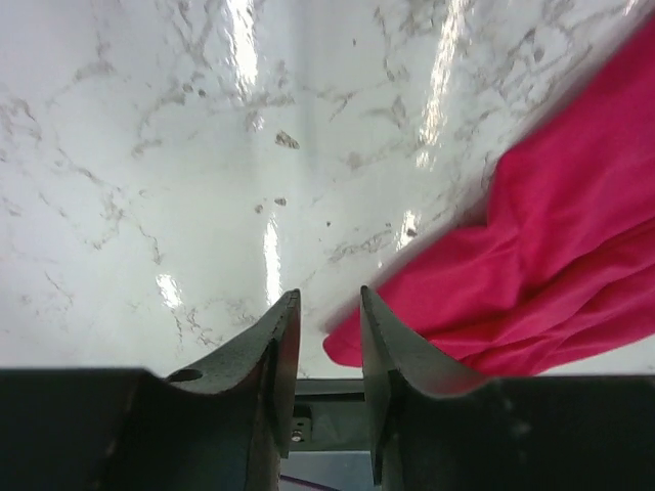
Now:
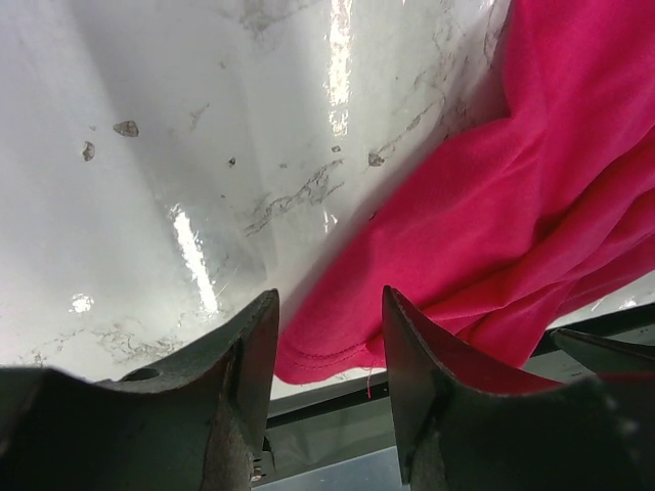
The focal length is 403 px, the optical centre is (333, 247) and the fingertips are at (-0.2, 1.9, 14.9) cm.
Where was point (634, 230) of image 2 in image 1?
[602, 307]
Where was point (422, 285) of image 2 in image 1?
[436, 317]
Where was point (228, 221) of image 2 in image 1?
[319, 254]
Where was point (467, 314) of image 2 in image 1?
[467, 344]
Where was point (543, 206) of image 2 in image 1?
[526, 279]
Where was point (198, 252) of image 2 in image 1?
[297, 269]
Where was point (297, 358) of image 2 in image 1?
[344, 347]
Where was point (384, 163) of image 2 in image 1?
[416, 236]
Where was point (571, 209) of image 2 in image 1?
[549, 284]
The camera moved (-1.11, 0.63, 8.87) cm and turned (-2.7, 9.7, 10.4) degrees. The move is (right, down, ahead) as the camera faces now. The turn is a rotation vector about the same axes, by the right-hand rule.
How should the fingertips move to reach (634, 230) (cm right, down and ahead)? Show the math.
Same point in image 1: (602, 307)
Lens distortion: small
Without the rotation = (602, 307) rotated by (2.7, -9.7, -10.4) degrees = (516, 244)
Shift in x = 516 − 634 = -118 px
Pixels from centre = 516 − 333 = 183 px
Depth = (focal length × move right − pixels from centre × move ahead) ÷ shift = (403 × (-1.11) − 183 × 8.87) ÷ (-118) = (-447.33 − 1623.21) ÷ (-118) = -2070.54 ÷ (-118) = 17.5 cm
Right of the camera ≈ 13.3 cm
Down from the camera ≈ -0.7 cm
Offset = (right, down, depth) − fingertips = (13.3, -0.7, 17.5) − (-0.2, 1.9, 14.9) = (13.5, -2.6, 2.6) cm
Is that point where the fingertips would close? no
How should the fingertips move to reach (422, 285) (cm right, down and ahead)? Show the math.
Same point in image 1: (436, 317)
Lens distortion: small
Without the rotation = (436, 317) rotated by (2.7, -9.7, -10.4) degrees = (374, 283)
Shift in x = 374 − 422 = -48 px
Pixels from centre = 374 − 333 = 41 px
Depth = (focal length × move right − pixels from centre × move ahead) ÷ shift = (403 × (-1.11) − 41 × 8.87) ÷ (-48) = (-447.33 − 363.67) ÷ (-48) = -811 ÷ (-48) = 16.9 cm
Right of the camera = (x − centre x) × depth ÷ focal length = (422 − 333) × 16.9 ÷ 403 = 3.7 cm
Down from the camera = (y − centre y) × depth ÷ focal length = (285 − 247) × 16.9 ÷ 403 = 1.6 cm
Offset = (right, down, depth) − fingertips = (3.7, 1.6, 16.9) − (-0.2, 1.9, 14.9) = (3.9, -0.3, 2.0) cm
Is that point where the fingertips would close? maybe
